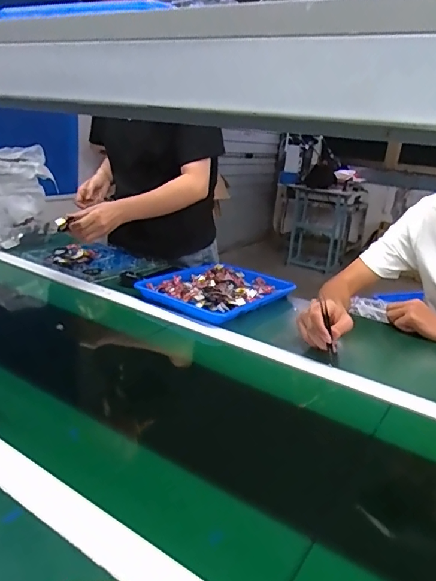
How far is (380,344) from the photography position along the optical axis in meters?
0.939

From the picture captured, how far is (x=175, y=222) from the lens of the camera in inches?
44.95

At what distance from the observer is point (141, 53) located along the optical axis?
28.1 cm

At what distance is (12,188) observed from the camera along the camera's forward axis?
4.512 feet

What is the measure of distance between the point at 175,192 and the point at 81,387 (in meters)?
0.735

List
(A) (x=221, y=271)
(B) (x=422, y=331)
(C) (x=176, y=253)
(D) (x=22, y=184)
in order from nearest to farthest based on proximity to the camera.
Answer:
(B) (x=422, y=331), (A) (x=221, y=271), (C) (x=176, y=253), (D) (x=22, y=184)

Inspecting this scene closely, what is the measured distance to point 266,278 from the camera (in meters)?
1.097

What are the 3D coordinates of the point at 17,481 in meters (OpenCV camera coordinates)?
(-0.204, 0.194, 0.461)

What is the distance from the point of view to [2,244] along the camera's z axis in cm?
120.2

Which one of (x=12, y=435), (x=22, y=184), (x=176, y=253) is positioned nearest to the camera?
(x=12, y=435)

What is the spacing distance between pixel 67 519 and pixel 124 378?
102.5 cm

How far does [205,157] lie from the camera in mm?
1061

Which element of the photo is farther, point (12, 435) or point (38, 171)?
point (38, 171)

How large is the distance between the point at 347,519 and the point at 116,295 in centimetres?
67.7

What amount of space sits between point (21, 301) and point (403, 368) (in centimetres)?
112.7

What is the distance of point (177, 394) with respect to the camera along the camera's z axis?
1469 mm

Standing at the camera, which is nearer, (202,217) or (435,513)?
(435,513)

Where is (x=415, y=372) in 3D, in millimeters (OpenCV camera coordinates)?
(392, 162, 897)

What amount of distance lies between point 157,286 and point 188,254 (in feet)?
0.854

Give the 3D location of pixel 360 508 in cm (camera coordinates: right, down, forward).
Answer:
(29.6, 45.2, 93.8)

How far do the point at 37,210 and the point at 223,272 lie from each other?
70.8 cm

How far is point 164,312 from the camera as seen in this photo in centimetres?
88.8
